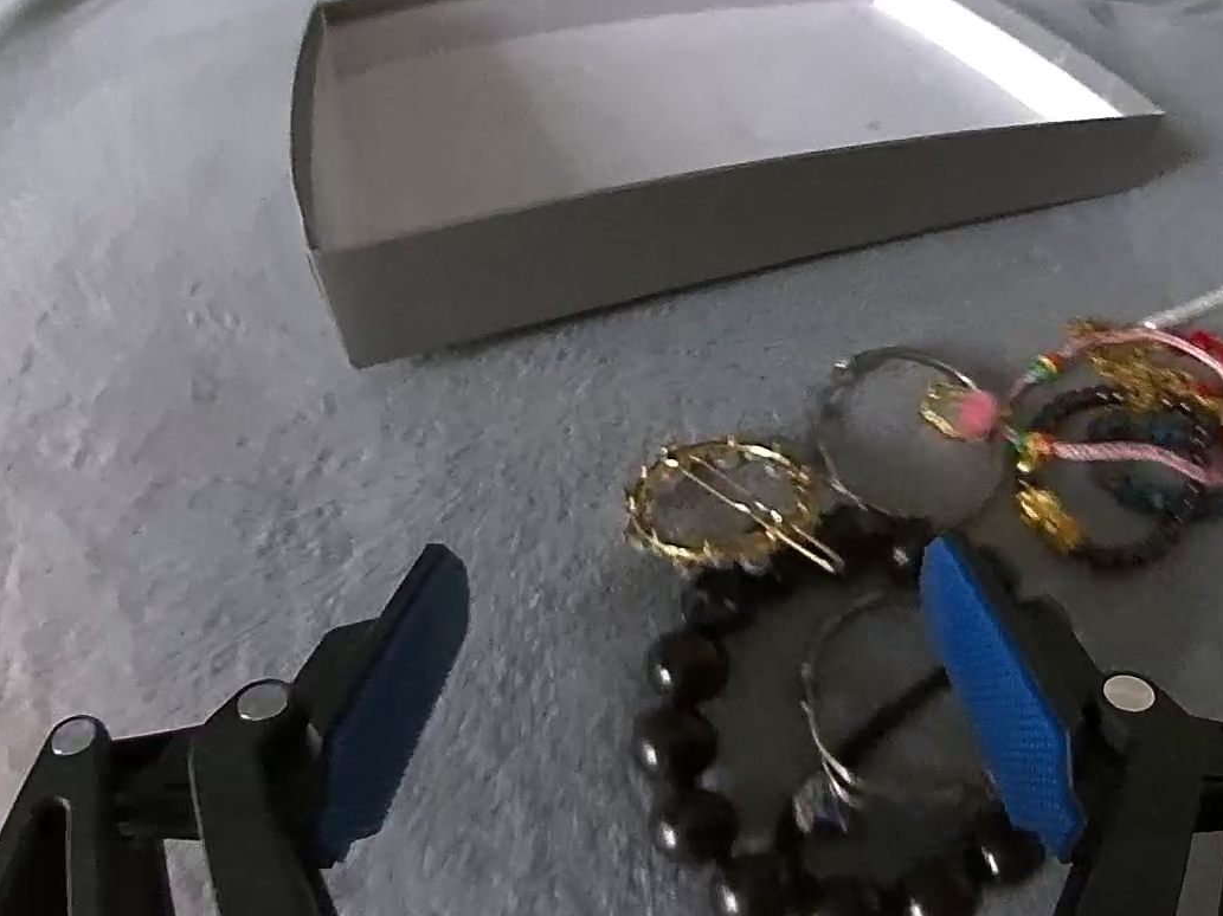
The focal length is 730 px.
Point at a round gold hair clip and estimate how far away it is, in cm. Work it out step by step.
Position in the image: (772, 491)
Edges: (625, 500), (826, 506)
Apparent span = √((826 − 625)² + (506 − 500)²) = 201 px
Actual span ≈ 4.0 cm
Depth = focal length × actual span / apparent span = 730 × 4.0 / 201 = 14.5 cm
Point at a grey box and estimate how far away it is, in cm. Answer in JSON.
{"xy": [522, 144], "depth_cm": 23.6}
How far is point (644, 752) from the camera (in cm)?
10.8
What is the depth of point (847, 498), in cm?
15.2
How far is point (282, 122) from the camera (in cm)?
24.9
